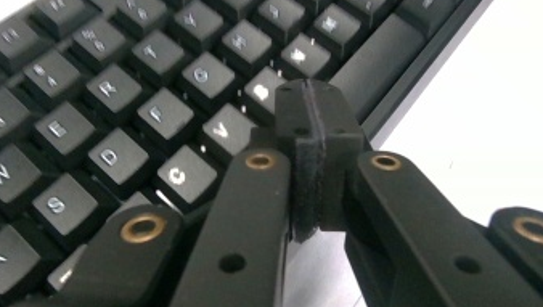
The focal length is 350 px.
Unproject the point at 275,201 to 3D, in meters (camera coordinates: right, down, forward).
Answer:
(0.001, 0.009, 0.067)

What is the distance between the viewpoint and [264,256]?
0.055 m

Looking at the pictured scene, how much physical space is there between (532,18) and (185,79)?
0.160m

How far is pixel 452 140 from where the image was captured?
0.430ft

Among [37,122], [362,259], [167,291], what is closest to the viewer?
[167,291]

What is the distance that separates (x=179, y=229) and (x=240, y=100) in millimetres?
60

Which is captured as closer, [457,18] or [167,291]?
[167,291]

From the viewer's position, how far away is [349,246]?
0.288 ft

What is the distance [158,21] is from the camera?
124 millimetres

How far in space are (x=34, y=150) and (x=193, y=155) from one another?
0.048m

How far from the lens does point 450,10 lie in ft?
0.439

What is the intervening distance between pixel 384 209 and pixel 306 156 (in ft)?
0.078

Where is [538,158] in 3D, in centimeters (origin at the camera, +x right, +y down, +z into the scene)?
(10.1, 0.2, 12.9)

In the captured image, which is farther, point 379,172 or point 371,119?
point 371,119

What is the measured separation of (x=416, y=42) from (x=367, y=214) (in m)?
0.082

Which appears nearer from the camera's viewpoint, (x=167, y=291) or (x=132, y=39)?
(x=167, y=291)

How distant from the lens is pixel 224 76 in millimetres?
115

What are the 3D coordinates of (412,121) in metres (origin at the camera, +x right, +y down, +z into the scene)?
(0.055, -0.013, 0.134)

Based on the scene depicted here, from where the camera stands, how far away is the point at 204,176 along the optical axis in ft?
0.338

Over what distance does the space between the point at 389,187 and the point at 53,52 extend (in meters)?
0.116

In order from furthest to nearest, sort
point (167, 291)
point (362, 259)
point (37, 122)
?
point (37, 122)
point (362, 259)
point (167, 291)

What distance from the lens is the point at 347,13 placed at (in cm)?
13.2

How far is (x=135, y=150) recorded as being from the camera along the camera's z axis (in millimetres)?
105
